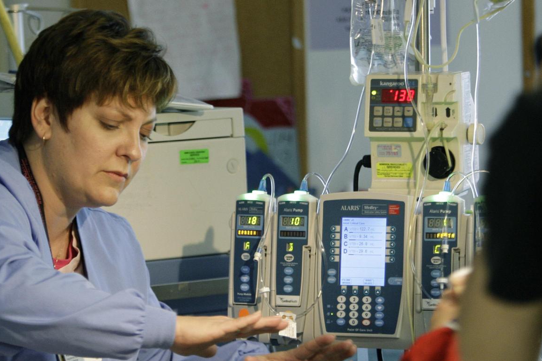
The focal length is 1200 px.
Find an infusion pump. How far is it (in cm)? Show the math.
Pixel: (364, 270)
Opposite edges: (364, 192), (366, 347)
Size in pixels = √((366 - 364)² + (347 - 192)²) = 155 px
Real size ≈ 22.5 cm
Depth = focal length · real size / size in pixels = 1200 · 22.5 / 155 = 174.2 cm
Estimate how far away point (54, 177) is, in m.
1.61
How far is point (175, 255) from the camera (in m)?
2.04
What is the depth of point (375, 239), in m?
1.74
